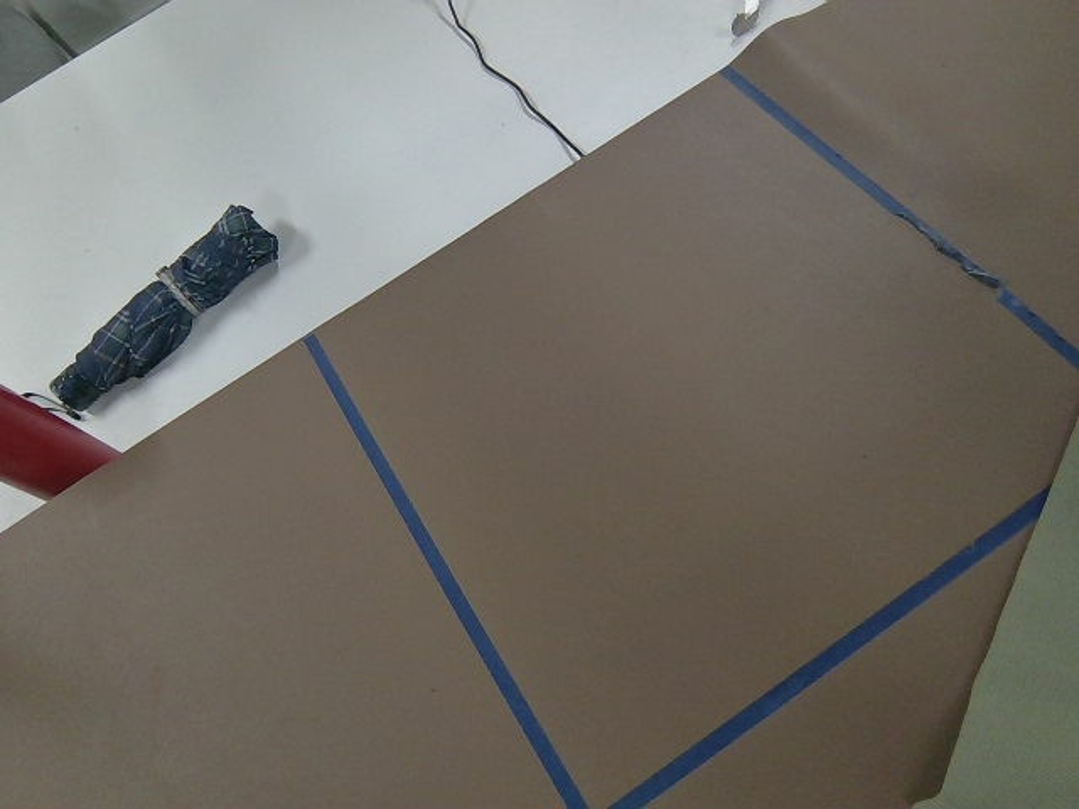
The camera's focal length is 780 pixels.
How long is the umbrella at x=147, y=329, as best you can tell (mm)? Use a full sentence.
The actual length of the umbrella at x=147, y=329 is close to 244 millimetres.
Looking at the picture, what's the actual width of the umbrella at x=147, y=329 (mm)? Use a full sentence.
The umbrella at x=147, y=329 has a width of 60 millimetres.
